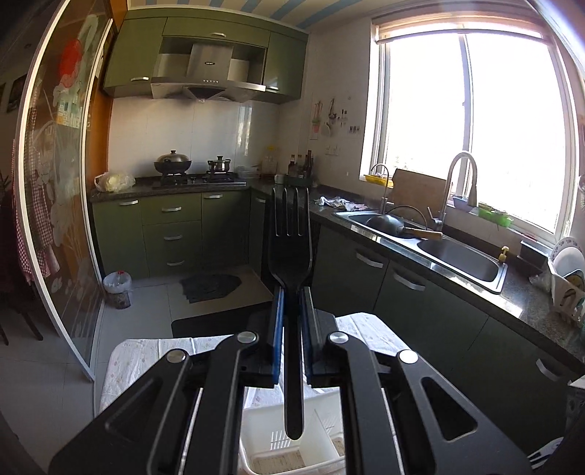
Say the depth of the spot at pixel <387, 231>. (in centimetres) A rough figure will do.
92
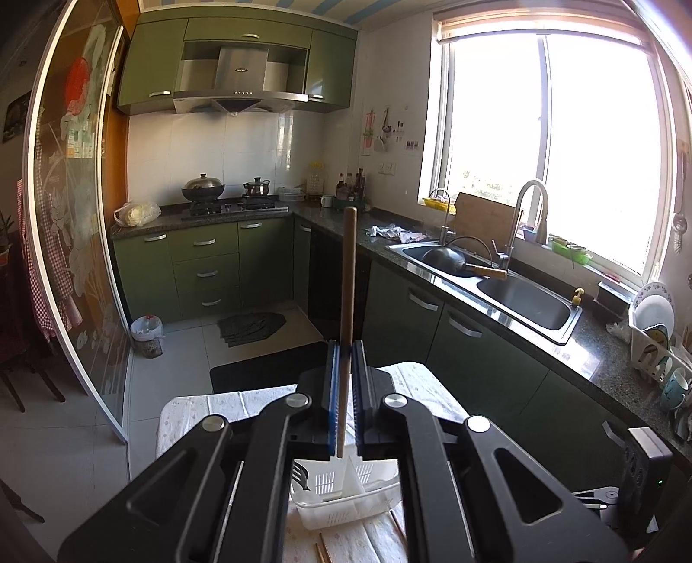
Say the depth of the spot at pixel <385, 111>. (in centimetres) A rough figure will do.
158
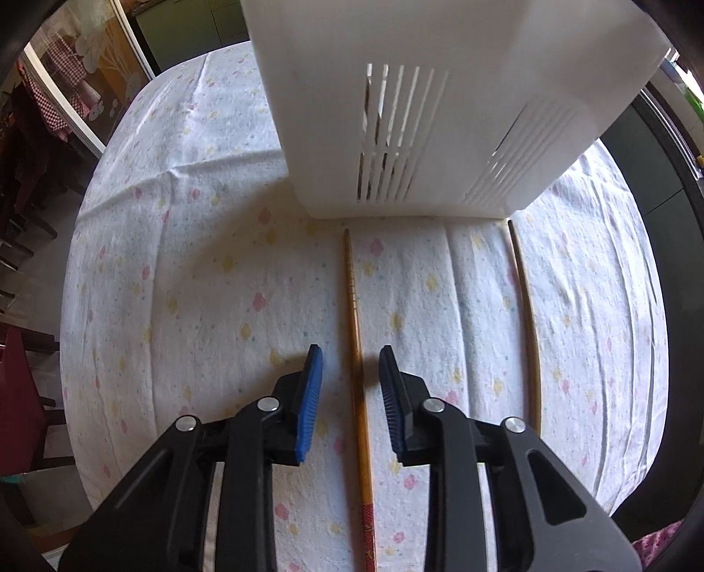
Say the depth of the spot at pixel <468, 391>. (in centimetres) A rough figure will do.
12
